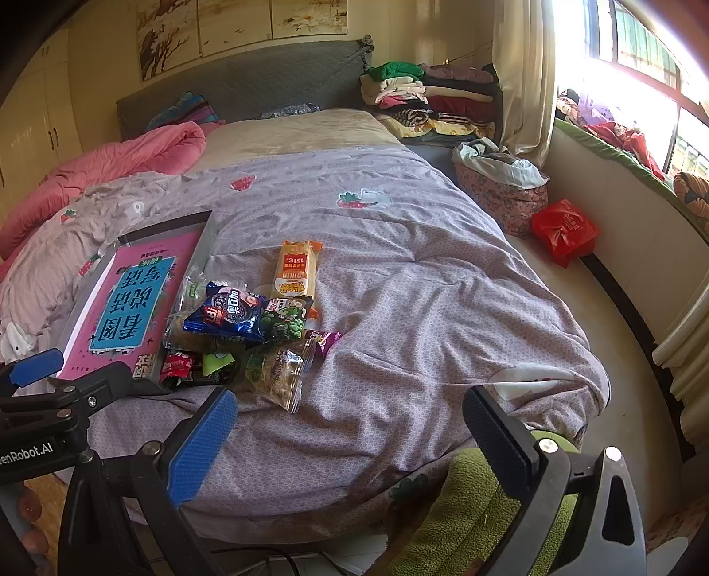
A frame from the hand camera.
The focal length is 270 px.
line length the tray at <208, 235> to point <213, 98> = 78 inches.
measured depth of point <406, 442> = 8 inches.
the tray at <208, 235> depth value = 14 inches.
